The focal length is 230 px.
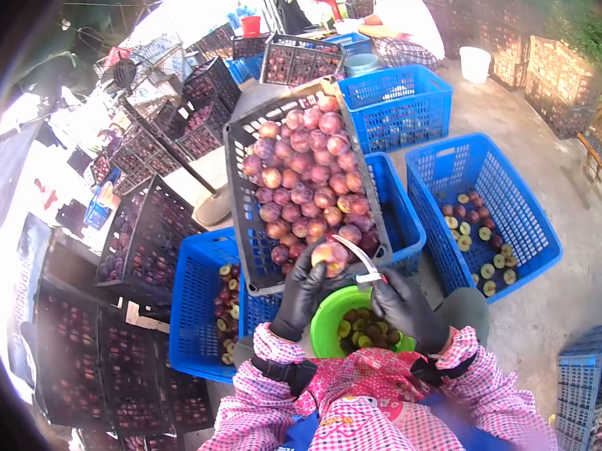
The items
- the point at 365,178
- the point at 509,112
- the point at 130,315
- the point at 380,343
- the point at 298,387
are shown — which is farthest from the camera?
the point at 130,315

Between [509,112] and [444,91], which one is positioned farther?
[509,112]

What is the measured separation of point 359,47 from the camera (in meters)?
1.427

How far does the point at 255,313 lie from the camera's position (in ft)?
2.374

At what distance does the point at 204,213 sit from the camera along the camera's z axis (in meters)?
1.405

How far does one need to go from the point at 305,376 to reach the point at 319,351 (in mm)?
259

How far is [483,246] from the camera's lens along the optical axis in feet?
2.211

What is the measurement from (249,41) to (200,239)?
229.7 centimetres

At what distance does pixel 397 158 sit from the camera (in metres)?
0.996

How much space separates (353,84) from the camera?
111.9 centimetres

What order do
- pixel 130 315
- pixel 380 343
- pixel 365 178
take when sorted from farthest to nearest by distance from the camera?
pixel 130 315
pixel 380 343
pixel 365 178

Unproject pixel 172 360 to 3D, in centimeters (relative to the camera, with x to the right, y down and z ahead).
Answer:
(-49.8, 48.8, 65.4)

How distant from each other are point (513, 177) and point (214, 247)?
1231 mm

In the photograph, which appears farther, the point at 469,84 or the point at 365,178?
the point at 469,84

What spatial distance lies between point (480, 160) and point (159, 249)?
1.314 metres

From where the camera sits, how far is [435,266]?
2.439 feet

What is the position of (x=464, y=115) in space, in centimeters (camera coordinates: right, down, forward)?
(96.7, -69.1, 102.4)

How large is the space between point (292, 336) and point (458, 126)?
1323mm

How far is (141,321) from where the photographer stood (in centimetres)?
122.6

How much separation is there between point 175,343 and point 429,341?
87.6cm

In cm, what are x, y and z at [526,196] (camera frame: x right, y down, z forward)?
(69.0, -9.8, 45.3)

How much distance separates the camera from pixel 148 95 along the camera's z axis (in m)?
1.452

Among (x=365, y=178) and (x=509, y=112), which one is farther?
(x=509, y=112)
